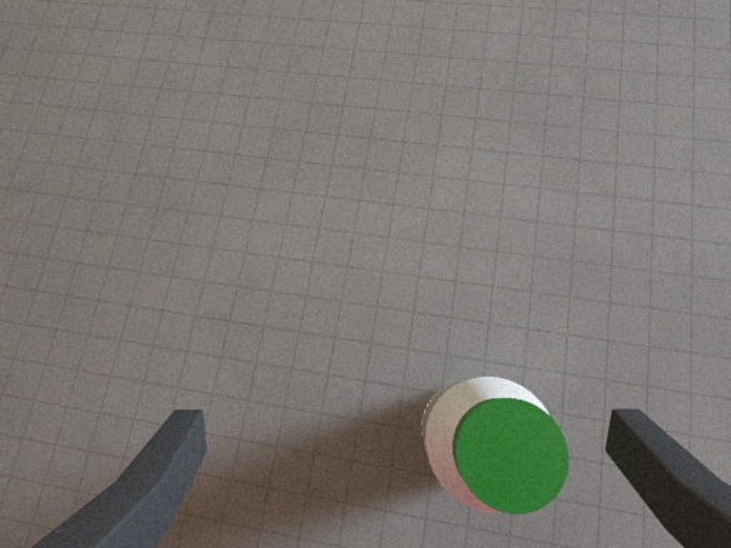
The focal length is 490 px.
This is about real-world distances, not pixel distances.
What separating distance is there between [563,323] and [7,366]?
0.31m

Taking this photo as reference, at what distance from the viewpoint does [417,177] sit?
0.921ft

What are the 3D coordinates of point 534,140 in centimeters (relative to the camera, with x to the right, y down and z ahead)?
(9.7, -7.7, 28.0)

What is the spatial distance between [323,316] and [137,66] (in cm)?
20.9

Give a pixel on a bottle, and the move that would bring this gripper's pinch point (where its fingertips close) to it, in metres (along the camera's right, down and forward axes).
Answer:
(494, 445), offset (0.027, 0.014, 0.030)

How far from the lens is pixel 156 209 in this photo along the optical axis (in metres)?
0.29

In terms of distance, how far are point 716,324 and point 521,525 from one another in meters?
0.14

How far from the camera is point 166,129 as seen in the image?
0.998 ft

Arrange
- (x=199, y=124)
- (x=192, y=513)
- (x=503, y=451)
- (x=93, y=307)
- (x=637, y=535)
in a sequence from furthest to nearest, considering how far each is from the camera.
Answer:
(x=199, y=124) > (x=93, y=307) > (x=192, y=513) > (x=637, y=535) > (x=503, y=451)

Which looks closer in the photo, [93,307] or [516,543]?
[516,543]

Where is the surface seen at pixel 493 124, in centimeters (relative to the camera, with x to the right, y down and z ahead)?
(7.5, -8.7, 28.4)

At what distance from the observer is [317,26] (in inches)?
12.31

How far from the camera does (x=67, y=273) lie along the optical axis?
28.6cm

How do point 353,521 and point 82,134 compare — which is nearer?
point 353,521

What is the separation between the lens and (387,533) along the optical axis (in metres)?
0.24

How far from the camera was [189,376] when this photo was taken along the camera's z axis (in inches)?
10.41

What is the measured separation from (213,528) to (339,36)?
292 millimetres

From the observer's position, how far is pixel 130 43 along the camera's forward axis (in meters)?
0.32
